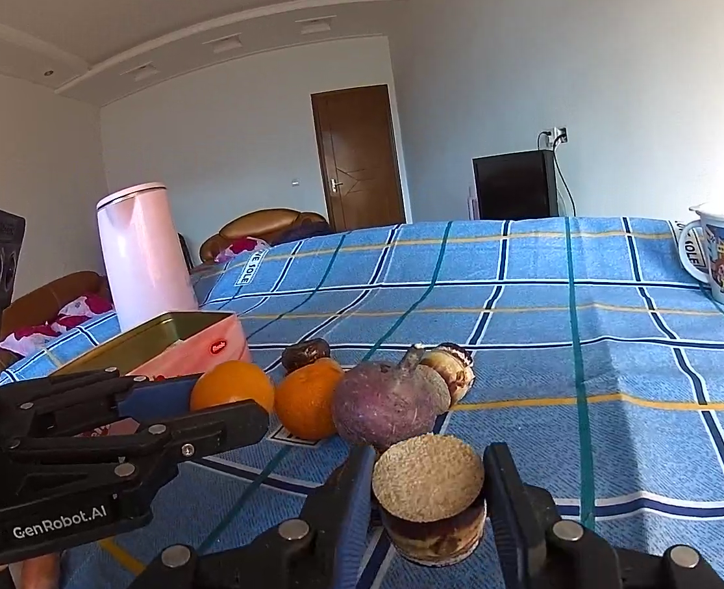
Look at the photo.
which is nearer, pixel x=250, y=351 or pixel x=319, y=316
Reply in plain English. Pixel x=250, y=351, I think.
which is nearer, pixel x=197, y=182 or pixel x=544, y=138
Reply in plain English. Pixel x=544, y=138, I think.
which is nearer, pixel x=433, y=389 or pixel x=270, y=355
Reply in plain English. Pixel x=433, y=389, I think.
please estimate depth for pixel x=189, y=393
No need to be exact. Reply in plain English. Estimated at 17 cm.
Pixel x=189, y=393 and pixel x=433, y=389: distance? No need to be exact. Reply in plain English. Roughly 12 cm.
